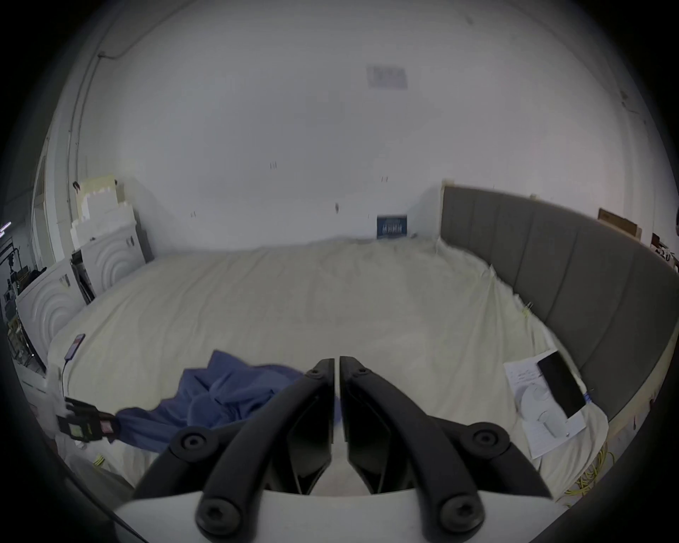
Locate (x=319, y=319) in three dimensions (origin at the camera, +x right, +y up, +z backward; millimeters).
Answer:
(-51, -116, -484)

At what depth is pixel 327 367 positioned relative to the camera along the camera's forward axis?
0.093 m

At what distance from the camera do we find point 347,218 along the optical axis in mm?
1114

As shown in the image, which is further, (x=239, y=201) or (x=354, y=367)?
(x=239, y=201)

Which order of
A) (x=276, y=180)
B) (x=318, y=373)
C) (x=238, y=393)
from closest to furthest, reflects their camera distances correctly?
1. (x=318, y=373)
2. (x=238, y=393)
3. (x=276, y=180)

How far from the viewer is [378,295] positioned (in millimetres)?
552

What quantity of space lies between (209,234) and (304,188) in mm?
727

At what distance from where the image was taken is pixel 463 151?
90.3cm

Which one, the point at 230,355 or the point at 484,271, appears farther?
the point at 484,271

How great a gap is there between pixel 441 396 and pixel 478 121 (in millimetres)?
1425

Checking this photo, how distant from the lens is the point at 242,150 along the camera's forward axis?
0.944 metres

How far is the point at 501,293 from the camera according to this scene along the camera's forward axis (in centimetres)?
44.5

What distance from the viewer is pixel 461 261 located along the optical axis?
2.204 feet

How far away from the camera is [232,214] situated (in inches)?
43.58

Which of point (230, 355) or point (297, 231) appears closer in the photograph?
point (230, 355)

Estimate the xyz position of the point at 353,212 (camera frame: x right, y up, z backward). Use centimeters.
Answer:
(7.5, 33.6, -110.0)

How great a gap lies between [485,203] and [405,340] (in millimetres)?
580

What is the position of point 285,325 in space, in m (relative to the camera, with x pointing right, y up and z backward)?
(-0.133, -0.131, -0.470)

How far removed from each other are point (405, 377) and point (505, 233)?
53.1 centimetres

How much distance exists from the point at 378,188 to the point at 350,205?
182 millimetres

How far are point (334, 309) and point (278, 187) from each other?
2.785 feet

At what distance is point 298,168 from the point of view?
3.273 feet

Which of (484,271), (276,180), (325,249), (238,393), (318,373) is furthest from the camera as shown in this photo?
(276,180)
